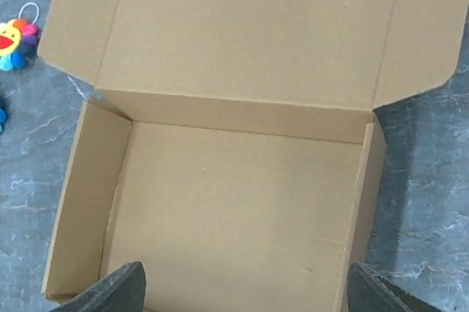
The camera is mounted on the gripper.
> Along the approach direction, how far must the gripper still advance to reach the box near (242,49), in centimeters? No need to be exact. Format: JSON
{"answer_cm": 25}
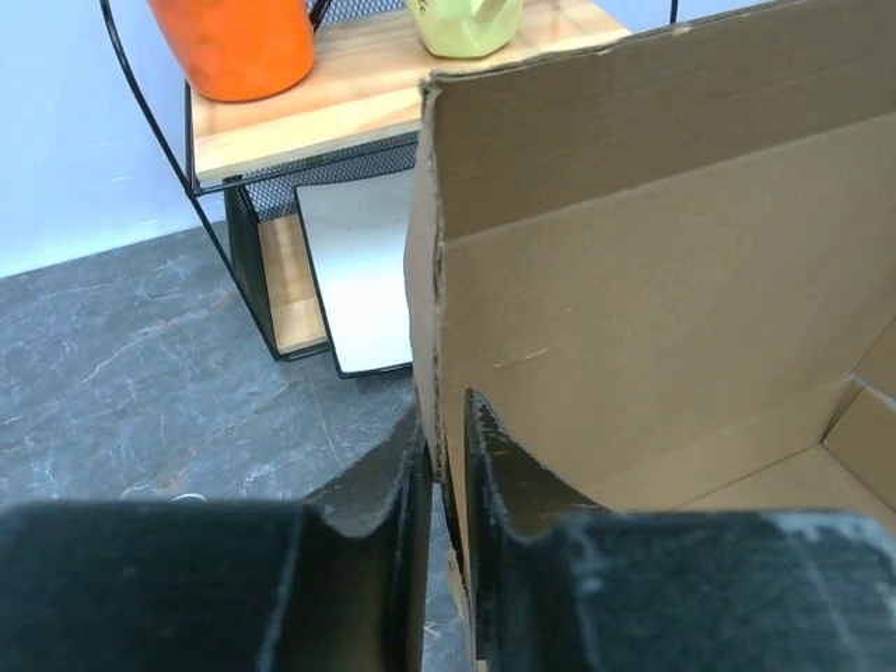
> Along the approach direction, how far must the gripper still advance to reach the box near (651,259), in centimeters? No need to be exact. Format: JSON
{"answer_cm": 5}
